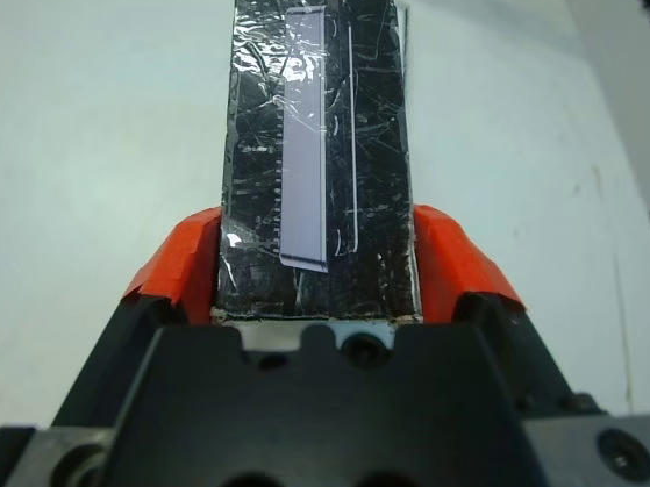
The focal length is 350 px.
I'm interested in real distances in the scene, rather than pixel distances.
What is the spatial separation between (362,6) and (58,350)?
0.165m

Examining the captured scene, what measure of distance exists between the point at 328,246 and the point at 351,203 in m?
0.017

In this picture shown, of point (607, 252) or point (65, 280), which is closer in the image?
point (65, 280)

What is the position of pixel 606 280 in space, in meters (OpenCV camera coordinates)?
(0.148, 0.020, 0.184)

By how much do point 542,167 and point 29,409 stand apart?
0.268 metres

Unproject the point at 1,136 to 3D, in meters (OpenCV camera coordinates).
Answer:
(-0.138, -0.046, 0.145)

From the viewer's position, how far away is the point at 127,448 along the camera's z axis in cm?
4.2

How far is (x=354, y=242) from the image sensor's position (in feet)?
0.361

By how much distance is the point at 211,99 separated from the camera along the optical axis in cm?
18.5

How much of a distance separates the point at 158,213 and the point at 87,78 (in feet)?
0.285

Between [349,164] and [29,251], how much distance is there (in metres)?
0.121

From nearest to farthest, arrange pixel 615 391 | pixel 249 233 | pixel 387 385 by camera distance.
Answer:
pixel 387 385 < pixel 249 233 < pixel 615 391

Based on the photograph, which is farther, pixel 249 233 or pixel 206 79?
pixel 206 79

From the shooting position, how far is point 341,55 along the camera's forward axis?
0.129 m

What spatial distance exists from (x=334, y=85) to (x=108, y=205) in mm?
103

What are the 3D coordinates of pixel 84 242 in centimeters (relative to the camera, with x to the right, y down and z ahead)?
(-9.3, 0.0, 13.3)

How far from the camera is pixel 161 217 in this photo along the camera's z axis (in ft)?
0.482

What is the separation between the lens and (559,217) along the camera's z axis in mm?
200

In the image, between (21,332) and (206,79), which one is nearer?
(21,332)

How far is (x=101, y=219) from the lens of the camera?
14.0 centimetres

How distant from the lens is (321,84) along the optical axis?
125mm

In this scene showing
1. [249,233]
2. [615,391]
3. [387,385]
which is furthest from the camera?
[615,391]

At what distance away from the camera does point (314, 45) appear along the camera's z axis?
5.07 inches
